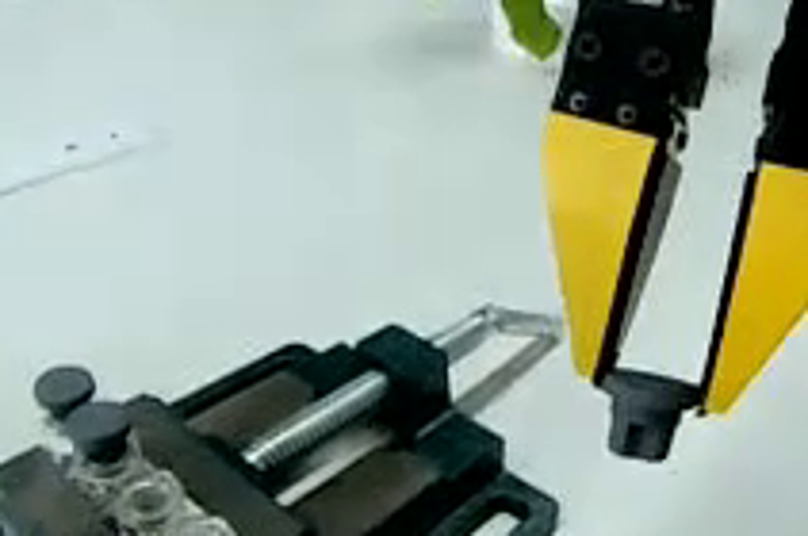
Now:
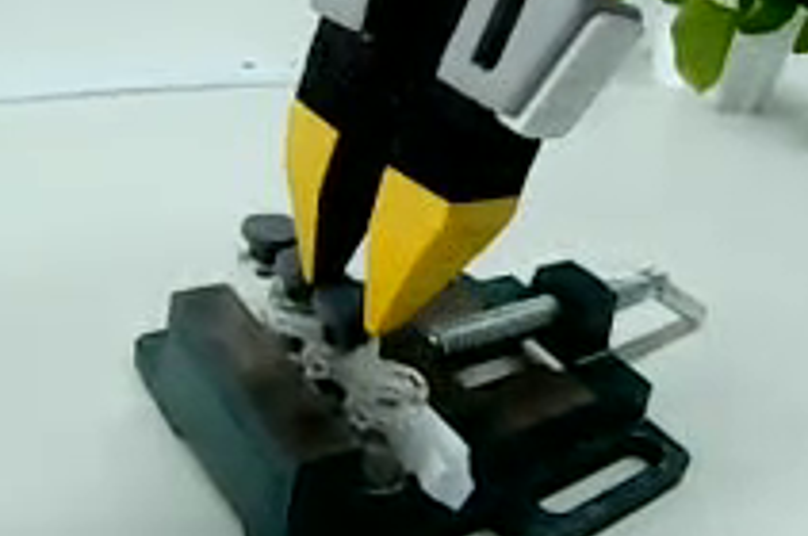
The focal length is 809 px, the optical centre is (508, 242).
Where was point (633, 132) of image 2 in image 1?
[470, 128]
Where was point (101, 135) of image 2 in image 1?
out of view
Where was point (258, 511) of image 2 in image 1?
out of view
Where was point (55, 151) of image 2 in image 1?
out of view
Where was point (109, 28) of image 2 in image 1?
out of view
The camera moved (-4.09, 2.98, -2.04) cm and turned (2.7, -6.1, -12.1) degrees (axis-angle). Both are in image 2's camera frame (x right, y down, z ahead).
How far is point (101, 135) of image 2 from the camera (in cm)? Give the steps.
Same point in image 1: out of view, so can't triangulate
Depth by eye ~ 41.1 cm
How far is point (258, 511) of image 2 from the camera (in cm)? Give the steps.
Same point in image 1: out of view, so can't triangulate
Depth by eye ~ 20.0 cm
